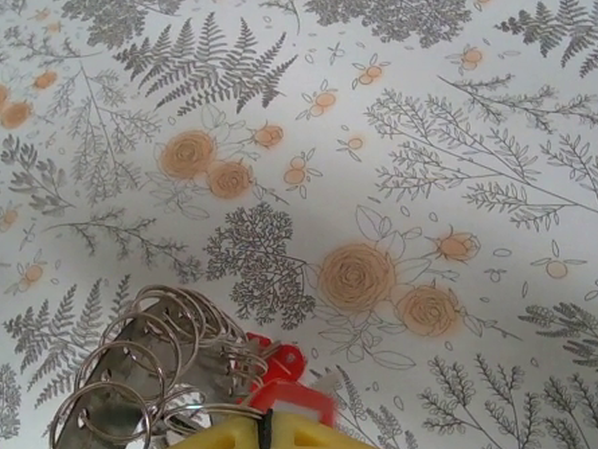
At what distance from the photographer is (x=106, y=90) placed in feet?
1.334

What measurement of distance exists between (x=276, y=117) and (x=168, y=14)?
0.535ft

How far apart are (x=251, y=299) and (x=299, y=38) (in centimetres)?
20.2

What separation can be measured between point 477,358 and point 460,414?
28 millimetres

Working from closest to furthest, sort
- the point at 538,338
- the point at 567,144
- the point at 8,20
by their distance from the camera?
the point at 538,338
the point at 567,144
the point at 8,20

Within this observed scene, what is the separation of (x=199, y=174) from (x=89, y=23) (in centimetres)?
22.0

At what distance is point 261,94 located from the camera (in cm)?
36.7

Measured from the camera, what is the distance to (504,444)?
233mm

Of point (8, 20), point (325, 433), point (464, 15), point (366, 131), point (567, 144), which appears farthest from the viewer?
point (8, 20)

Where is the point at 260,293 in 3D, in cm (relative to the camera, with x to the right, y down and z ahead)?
(-2.2, 3.9, 29.3)

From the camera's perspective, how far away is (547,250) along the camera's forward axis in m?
0.272

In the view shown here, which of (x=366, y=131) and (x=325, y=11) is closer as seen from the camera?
(x=366, y=131)

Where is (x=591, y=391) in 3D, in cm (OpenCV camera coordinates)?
(12.8, 7.4, 23.7)

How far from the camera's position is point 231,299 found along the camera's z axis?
295 mm

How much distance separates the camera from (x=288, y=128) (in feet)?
1.140

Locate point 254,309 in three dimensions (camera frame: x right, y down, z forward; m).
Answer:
(-0.025, 0.047, 0.289)

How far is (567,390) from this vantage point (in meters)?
0.239

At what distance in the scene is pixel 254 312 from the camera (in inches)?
11.35

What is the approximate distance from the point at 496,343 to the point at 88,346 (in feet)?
0.733

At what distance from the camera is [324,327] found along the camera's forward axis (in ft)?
0.905

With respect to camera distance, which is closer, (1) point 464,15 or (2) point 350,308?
(2) point 350,308

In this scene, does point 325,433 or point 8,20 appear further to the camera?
point 8,20

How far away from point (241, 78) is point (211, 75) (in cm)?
2.5
